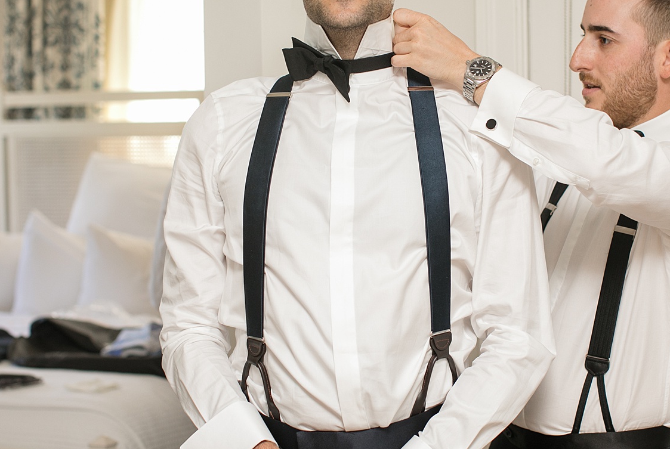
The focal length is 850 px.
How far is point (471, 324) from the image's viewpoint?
133 cm

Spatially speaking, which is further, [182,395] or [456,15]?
[456,15]

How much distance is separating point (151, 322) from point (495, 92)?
2.43 meters

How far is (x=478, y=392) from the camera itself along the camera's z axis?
1227 mm

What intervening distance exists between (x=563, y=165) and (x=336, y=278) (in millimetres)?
383

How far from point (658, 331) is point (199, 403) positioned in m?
0.76

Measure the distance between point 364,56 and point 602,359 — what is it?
0.63 m

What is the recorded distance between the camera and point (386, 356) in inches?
49.9

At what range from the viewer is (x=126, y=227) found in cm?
417

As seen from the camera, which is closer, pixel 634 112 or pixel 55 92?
pixel 634 112

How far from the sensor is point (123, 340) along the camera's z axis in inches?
120

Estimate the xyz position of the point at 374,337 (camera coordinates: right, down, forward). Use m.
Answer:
(0.06, 0.17, 1.26)

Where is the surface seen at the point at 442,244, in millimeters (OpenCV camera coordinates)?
(160, 29, 1257)

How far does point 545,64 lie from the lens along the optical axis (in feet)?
6.65

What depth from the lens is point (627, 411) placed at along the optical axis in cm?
139

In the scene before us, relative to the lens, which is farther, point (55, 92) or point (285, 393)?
point (55, 92)

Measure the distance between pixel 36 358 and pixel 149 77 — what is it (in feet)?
6.93

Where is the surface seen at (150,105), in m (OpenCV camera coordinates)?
(-0.99, -0.64, 4.64)

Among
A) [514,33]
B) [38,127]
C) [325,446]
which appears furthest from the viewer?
[38,127]

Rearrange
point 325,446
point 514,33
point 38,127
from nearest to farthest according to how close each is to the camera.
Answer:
point 325,446 < point 514,33 < point 38,127

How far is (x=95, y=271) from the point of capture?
3.75m

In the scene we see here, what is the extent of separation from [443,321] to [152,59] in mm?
3735

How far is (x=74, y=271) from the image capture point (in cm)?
396
